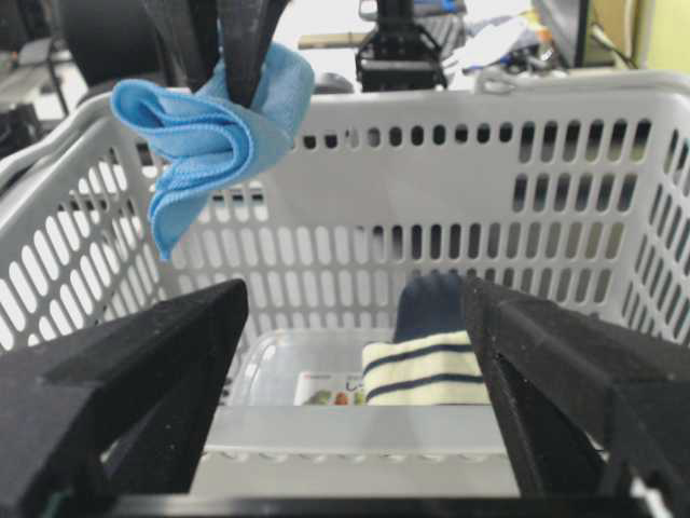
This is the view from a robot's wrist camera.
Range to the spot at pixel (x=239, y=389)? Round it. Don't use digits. Fifty centimetres.
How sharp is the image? Somewhat soft and low-resolution
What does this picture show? A robot gripper holds a light blue cloth over a pale plastic basket with slotted sides, which has a striped cloth and a dark blue item inside.
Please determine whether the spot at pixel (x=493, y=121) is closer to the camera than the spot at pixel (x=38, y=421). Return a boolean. False
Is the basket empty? No, there are several items inside it.
